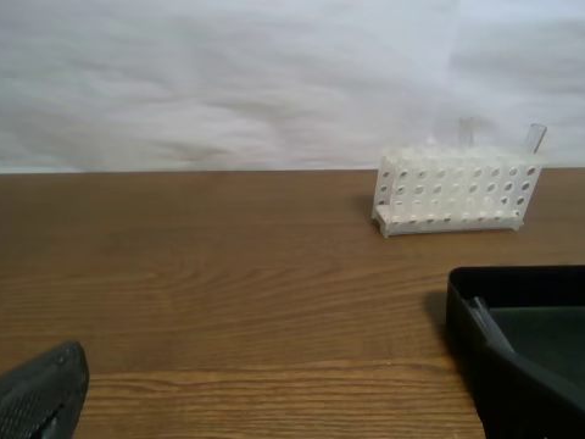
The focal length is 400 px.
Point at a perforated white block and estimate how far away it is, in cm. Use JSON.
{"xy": [449, 189], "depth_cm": 44.9}
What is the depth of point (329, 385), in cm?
28.9
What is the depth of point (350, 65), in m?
0.562
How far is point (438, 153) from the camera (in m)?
0.459
